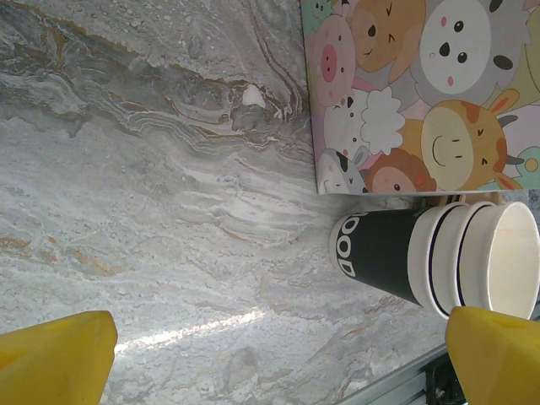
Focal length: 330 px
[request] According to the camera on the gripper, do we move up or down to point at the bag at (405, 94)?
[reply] Up.
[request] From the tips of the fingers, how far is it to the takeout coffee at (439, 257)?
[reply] 16.4 centimeters.
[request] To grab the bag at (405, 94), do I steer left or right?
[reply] Right.
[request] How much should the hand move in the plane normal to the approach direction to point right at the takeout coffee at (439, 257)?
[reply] Right by 10.6 centimeters, down by 5.5 centimeters.
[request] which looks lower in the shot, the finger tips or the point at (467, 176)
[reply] The finger tips.
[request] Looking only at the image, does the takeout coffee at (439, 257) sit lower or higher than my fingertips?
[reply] Higher.
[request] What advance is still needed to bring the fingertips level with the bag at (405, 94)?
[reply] 15.5 centimeters.
